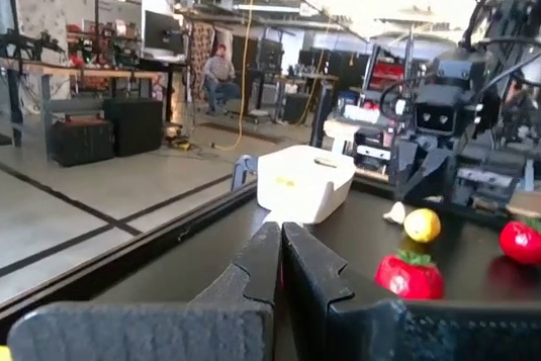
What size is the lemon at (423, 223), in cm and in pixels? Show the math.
Physical span ≈ 5.3 cm
Edge pixels: (410, 237), (434, 214)
Span in pixels = √((434 − 410)² + (237 − 214)²) = 33 px
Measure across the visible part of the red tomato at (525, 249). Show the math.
Physical span ≈ 5.5 cm
Edge pixels: (521, 263), (533, 229)
Span in pixels = √((533 − 521)² + (263 − 229)²) = 36 px
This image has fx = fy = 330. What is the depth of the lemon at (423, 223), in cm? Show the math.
Depth = focal length × physical span ÷ span in pixels = 330 × 5.3 ÷ 33 = 53.0 cm
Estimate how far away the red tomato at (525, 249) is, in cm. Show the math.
Depth = focal length × physical span ÷ span in pixels = 330 × 5.5 ÷ 36 = 50.4 cm
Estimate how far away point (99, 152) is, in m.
3.292
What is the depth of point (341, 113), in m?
2.012
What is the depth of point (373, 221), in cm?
58.8
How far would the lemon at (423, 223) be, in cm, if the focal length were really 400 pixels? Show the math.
Depth = focal length × physical span ÷ span in pixels = 400 × 5.3 ÷ 33 = 64.2 cm
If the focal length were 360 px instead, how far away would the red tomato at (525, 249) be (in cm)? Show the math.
Depth = focal length × physical span ÷ span in pixels = 360 × 5.5 ÷ 36 = 55.0 cm
